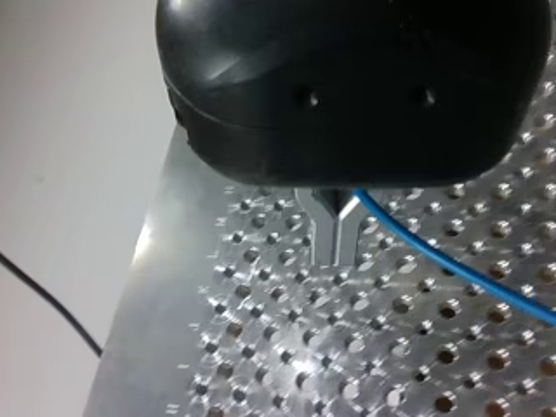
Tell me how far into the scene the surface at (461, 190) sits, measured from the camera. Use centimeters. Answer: 25.6 cm
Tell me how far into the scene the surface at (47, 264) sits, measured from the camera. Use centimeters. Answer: 125.0 cm
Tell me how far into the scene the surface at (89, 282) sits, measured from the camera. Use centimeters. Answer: 119.5 cm
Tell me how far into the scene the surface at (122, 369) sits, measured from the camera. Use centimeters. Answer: 27.0 cm
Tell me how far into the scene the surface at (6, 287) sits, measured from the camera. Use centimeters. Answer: 124.8 cm
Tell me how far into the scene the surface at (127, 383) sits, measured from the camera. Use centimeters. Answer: 26.6 cm
